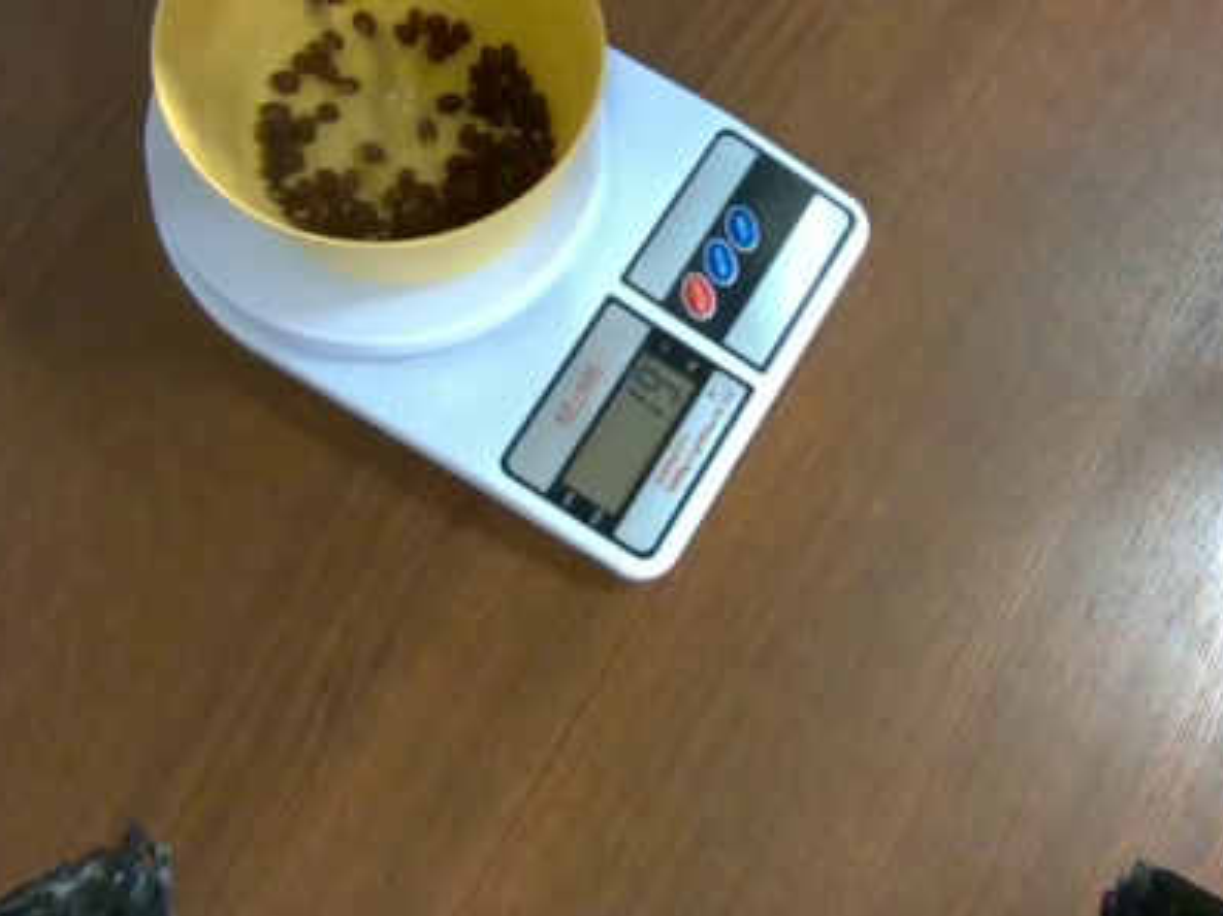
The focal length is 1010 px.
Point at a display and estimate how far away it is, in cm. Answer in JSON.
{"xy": [654, 397], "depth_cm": 32.1}
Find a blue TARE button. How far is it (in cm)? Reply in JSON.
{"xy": [744, 227], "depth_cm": 33.4}
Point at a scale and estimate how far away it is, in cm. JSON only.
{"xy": [577, 369], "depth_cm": 31.8}
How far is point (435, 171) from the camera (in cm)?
30.8
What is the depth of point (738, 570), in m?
0.331
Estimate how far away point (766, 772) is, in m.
0.319
